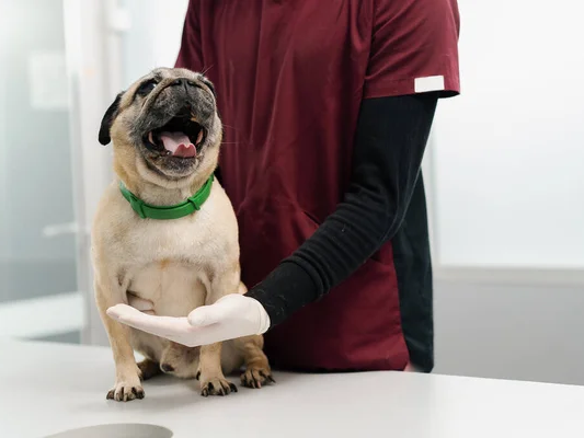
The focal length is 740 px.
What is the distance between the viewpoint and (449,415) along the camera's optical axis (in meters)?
0.88

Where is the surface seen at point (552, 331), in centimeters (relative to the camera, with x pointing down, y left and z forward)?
(35, -80, 230)

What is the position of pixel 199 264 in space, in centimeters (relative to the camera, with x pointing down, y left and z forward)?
(7, 13, 106)

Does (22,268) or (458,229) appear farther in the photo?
(22,268)

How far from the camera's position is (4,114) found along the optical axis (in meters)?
3.18

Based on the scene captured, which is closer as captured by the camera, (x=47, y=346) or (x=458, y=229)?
(x=47, y=346)

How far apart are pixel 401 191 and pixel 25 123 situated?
2534mm

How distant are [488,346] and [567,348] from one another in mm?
258

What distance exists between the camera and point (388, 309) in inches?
46.9

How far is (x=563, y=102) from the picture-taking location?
2308 mm

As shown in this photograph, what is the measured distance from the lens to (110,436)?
904 mm

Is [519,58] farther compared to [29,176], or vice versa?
[29,176]

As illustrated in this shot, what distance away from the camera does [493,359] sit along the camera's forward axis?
7.96 ft

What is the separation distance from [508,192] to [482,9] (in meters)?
0.61

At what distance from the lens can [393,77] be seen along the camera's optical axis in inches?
43.7

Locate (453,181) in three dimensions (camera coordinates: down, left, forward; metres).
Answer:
(-0.13, -0.56, 2.57)

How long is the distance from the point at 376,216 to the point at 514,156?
1.47m

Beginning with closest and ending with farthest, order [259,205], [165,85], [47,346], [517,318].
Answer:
[165,85]
[259,205]
[47,346]
[517,318]

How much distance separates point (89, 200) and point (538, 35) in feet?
6.61

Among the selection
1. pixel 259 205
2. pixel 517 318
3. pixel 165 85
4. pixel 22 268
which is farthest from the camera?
pixel 22 268

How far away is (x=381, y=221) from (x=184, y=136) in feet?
1.03

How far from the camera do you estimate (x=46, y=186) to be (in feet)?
10.8

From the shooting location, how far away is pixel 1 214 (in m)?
3.17
